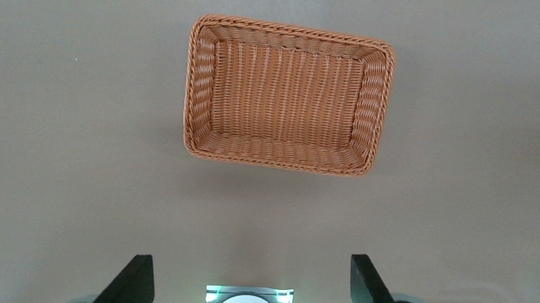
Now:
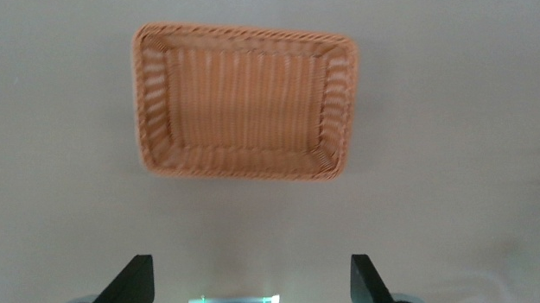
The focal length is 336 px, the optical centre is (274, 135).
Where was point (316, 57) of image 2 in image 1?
[355, 60]
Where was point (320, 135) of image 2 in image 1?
[352, 133]
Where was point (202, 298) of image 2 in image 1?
[219, 285]
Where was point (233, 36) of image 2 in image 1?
[282, 33]
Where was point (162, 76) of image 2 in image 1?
[211, 65]
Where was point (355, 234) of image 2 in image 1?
[374, 234]
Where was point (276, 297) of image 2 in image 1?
[291, 290]
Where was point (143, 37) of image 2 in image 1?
[202, 27]
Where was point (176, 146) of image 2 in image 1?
[215, 132]
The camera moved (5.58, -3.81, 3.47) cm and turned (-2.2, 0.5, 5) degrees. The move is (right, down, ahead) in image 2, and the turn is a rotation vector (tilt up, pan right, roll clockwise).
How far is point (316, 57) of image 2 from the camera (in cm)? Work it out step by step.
In image 1: (355, 60)
Lens distortion: small
With the camera's turn undone = (355, 60) rotated by (2.2, -0.5, -5) degrees = (345, 40)
Parallax in x = 345 - 316 = 29 px
Pixels from centre = 345 - 274 = 71 px
Depth = (focal length · move right - pixels from centre · move ahead) / parallax = (336 · 5.58 - 71 · 3.47) / 29 = (1874.88 - 246.37) / 29 = 1628.51 / 29 = 56.2 cm
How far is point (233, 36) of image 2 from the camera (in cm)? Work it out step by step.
In image 1: (282, 33)
Lens distortion: small
With the camera's turn undone = (282, 33) rotated by (2.2, -0.5, -5) degrees = (270, 19)
Parallax in x = 270 - 233 = 37 px
Pixels from centre = 270 - 274 = -4 px
Depth = (focal length · move right - pixels from centre · move ahead) / parallax = (336 · 5.58 - (-4) · 3.47) / 37 = (1874.88 - (-13.88)) / 37 = 1888.76 / 37 = 51.0 cm
